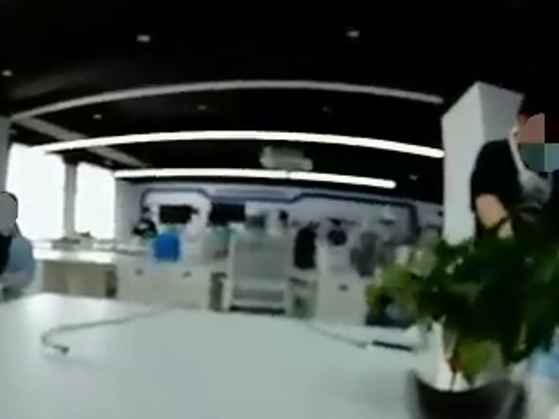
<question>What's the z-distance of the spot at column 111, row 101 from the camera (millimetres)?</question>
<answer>approx. 4036 mm</answer>
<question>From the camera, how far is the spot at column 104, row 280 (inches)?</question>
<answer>approx. 142.6 in</answer>
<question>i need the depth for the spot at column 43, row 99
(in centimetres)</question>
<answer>approx. 352.6 cm</answer>
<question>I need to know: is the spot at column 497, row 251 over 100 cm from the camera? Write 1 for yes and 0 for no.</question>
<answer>0</answer>
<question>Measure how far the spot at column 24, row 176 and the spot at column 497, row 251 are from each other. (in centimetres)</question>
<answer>approx. 532.7 cm</answer>
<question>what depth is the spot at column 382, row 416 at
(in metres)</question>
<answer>approx. 0.495 m</answer>
